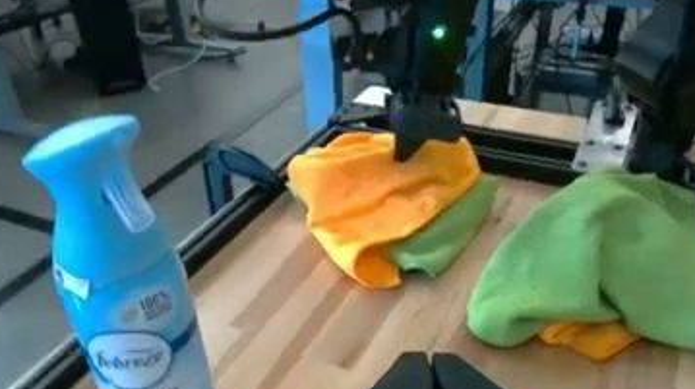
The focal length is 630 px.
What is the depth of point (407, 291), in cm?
54.6
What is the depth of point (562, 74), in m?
2.49
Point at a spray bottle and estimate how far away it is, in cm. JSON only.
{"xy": [138, 318], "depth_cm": 29.3}
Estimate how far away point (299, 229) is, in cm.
62.5
